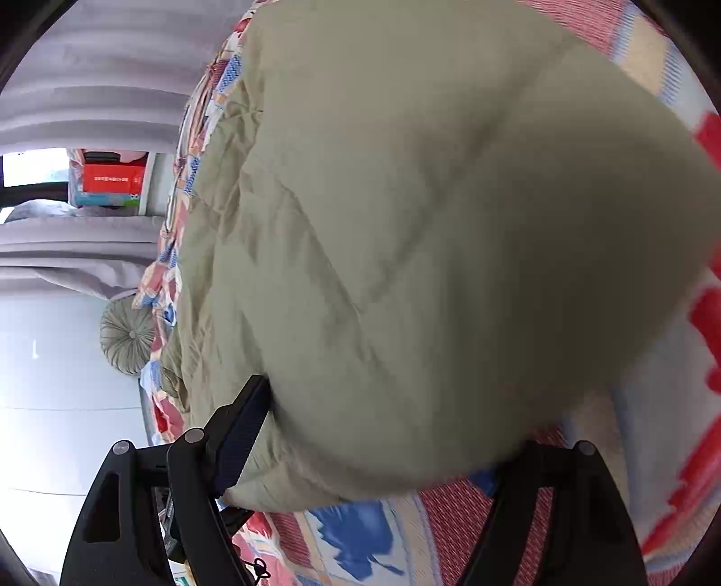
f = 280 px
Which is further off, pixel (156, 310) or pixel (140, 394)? Pixel (140, 394) sits farther back.
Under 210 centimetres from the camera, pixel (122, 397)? Yes
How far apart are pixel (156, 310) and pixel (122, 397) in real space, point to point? My estimate is 49.6 centimetres.
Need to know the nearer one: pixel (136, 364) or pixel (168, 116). Pixel (168, 116), I think.
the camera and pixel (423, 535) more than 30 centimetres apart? No
